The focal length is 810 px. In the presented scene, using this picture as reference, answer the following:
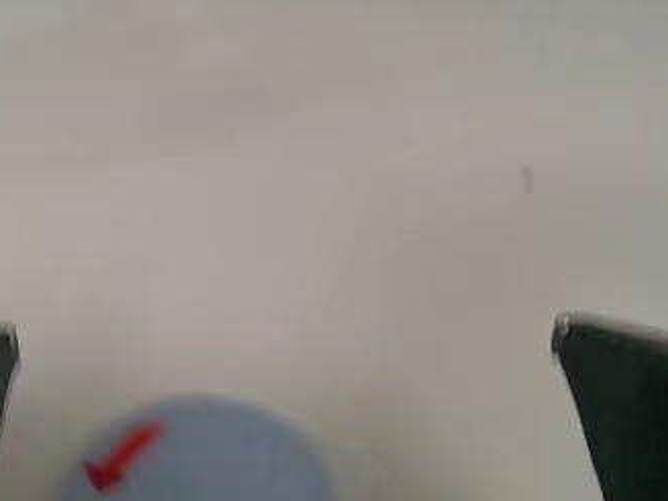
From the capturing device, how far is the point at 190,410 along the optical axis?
0.134 m

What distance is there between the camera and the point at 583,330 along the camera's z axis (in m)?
0.103

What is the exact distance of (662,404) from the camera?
0.084 m

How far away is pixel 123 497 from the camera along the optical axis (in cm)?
12.1

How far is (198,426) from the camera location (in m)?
0.132

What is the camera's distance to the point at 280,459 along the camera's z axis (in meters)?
0.128

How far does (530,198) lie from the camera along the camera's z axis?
21.8 centimetres

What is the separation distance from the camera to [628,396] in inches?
3.58

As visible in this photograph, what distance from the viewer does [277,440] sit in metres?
0.130
